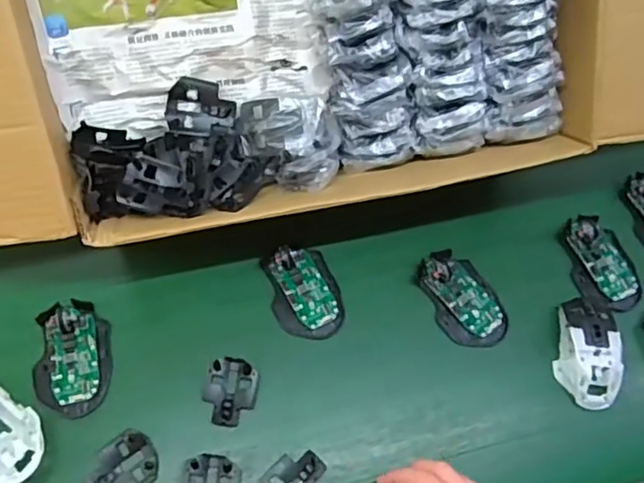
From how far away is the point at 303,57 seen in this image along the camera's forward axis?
0.599 metres

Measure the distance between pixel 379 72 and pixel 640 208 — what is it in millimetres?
376

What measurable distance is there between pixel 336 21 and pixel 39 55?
26.4cm

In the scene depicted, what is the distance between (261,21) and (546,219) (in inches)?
15.35

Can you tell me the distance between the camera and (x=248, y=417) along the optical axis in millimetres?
598

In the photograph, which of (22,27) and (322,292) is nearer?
(22,27)

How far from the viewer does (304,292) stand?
2.120ft

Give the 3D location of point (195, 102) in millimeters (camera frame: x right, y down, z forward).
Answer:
(-123, -135, 581)

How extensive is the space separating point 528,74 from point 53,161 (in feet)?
1.469

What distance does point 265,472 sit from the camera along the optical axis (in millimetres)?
569

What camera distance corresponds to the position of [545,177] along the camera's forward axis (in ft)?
2.285

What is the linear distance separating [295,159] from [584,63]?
11.65 inches

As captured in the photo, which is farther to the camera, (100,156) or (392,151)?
(392,151)

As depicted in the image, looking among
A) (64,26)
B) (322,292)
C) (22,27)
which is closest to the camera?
(22,27)

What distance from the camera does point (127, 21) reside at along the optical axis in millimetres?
544

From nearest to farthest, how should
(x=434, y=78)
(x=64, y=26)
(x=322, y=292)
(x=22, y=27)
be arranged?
(x=22, y=27)
(x=64, y=26)
(x=434, y=78)
(x=322, y=292)

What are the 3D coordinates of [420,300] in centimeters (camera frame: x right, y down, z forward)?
(10.8, 6.5, 65.7)

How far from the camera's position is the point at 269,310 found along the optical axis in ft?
2.117

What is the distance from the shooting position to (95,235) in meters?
0.526

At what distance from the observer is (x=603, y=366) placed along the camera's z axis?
61.1 cm

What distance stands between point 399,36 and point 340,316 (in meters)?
0.292

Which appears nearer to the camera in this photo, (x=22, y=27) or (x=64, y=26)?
(x=22, y=27)

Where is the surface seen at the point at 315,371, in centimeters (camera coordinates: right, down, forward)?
(-0.6, 13.5, 61.9)
